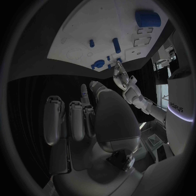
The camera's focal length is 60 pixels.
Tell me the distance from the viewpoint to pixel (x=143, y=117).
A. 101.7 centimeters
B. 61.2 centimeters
A
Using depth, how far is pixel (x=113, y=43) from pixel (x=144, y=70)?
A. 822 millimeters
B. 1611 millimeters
B
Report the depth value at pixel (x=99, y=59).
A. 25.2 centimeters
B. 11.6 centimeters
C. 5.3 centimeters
A
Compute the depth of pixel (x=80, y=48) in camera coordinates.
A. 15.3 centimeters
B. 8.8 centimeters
A
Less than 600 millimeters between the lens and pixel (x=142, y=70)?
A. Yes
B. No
B
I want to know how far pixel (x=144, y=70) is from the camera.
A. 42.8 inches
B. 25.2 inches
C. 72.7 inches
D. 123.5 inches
A
